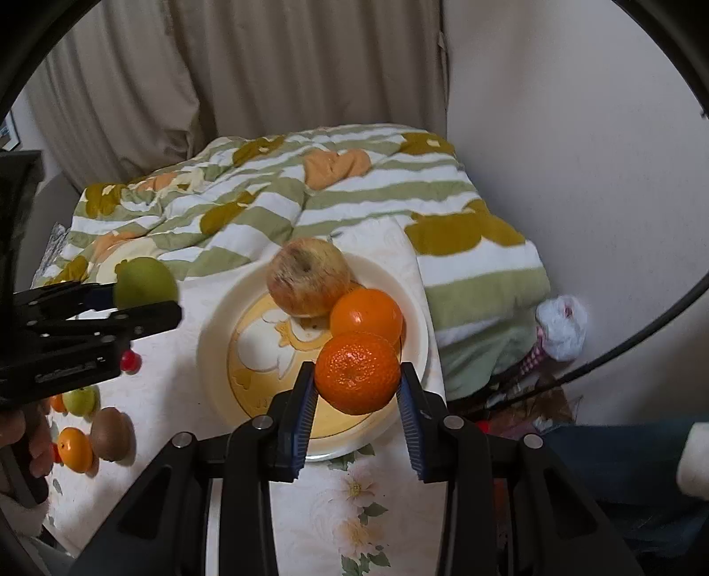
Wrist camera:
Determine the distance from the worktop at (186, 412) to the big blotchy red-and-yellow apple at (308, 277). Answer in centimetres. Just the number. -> 18
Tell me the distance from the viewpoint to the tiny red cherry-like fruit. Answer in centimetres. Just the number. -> 23
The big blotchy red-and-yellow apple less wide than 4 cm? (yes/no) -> No.
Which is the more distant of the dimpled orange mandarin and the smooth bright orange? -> smooth bright orange
